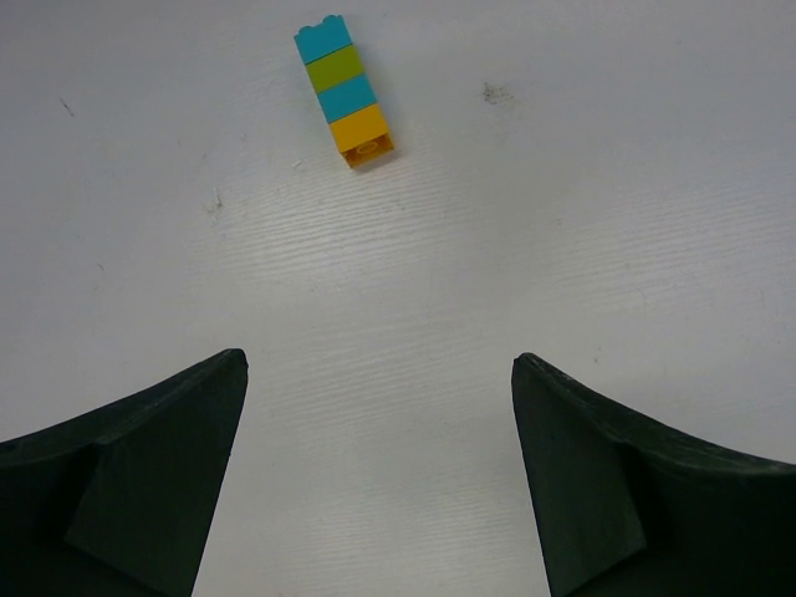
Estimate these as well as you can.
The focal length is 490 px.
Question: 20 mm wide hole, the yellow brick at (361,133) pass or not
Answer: Nope.

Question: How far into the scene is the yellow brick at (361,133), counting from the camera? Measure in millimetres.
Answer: 280 mm.

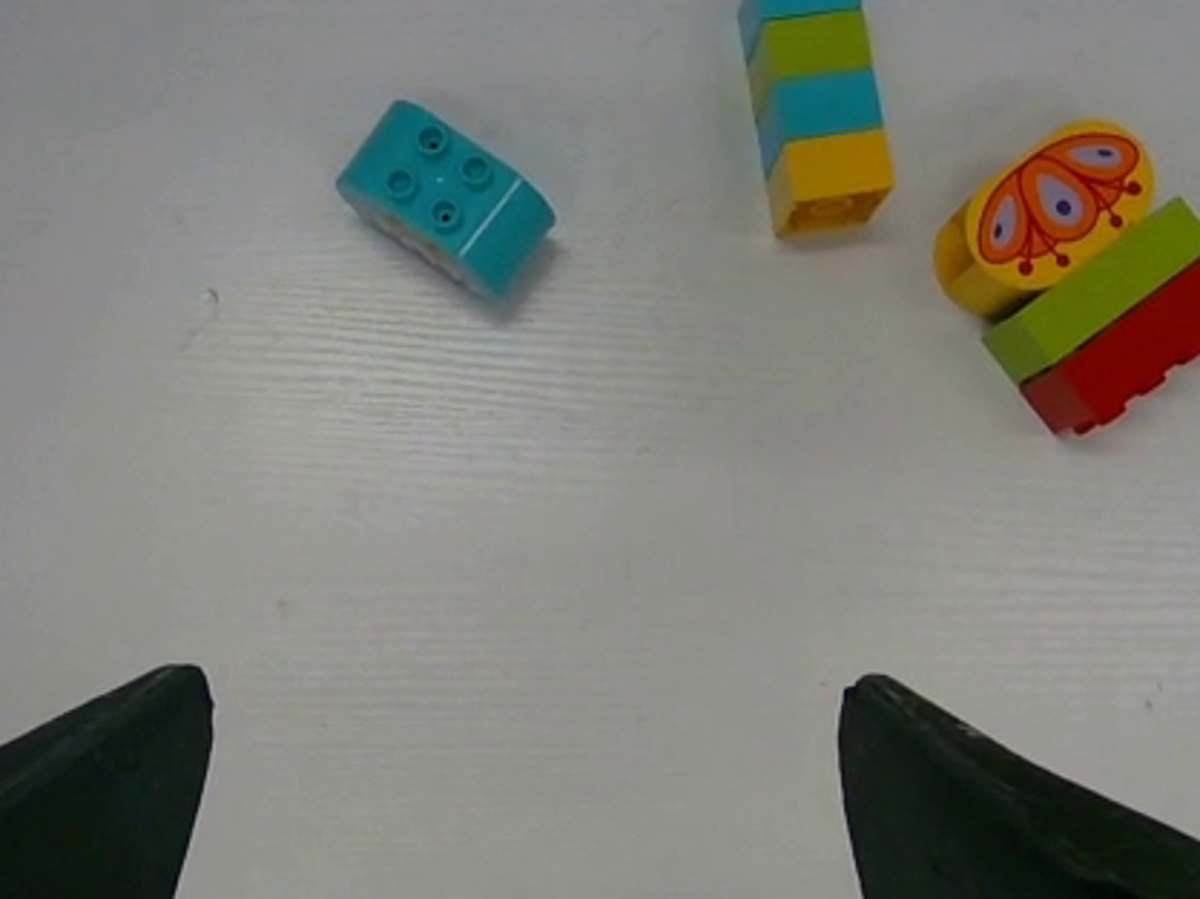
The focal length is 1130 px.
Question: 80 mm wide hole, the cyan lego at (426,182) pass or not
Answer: Yep.

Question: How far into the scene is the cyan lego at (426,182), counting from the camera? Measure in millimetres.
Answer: 332 mm.

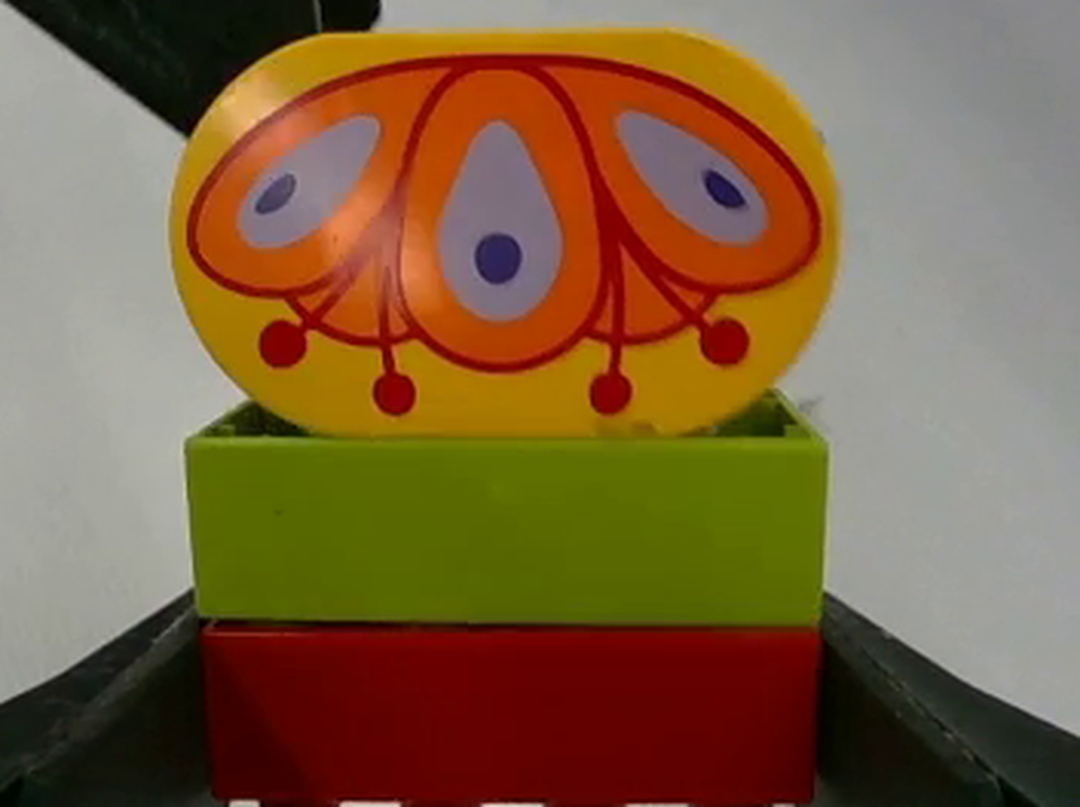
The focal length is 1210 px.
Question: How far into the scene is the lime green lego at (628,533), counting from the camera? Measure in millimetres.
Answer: 116 mm.

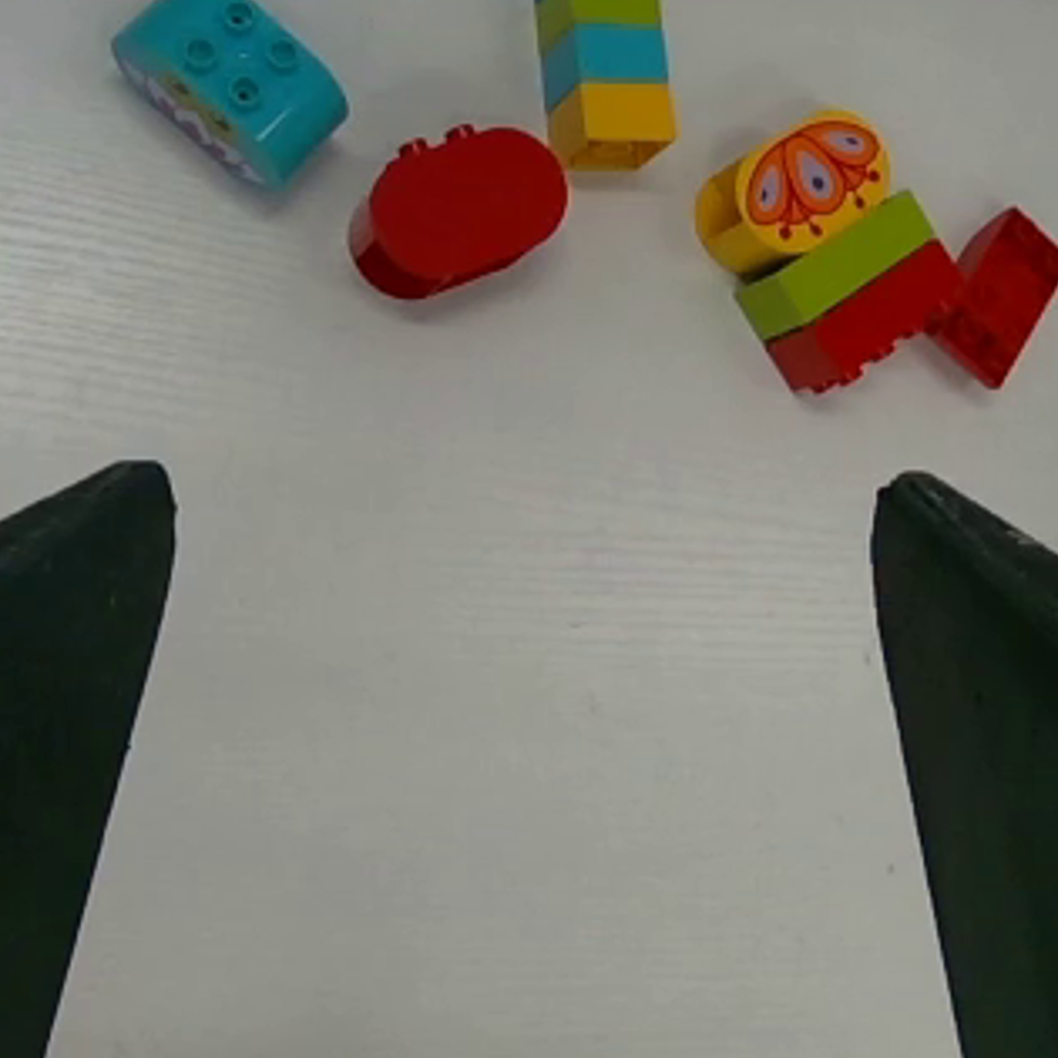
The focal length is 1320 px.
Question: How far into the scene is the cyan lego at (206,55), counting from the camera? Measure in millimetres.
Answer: 361 mm.

